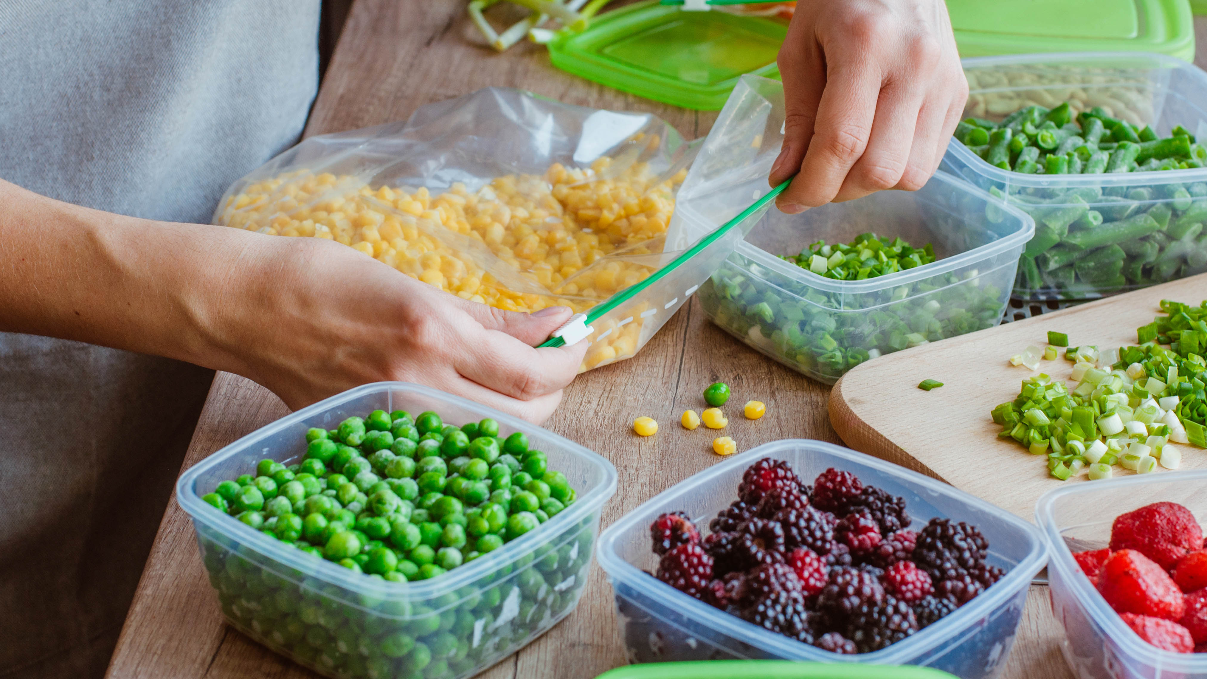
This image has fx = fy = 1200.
The estimated length of the clear plastic container at (742, 639) is 0.141 meters.
The width of the frozen blackberry at (949, 549) is 0.020 meters.
The scene depth at the green zipper seal is 0.540 meters.
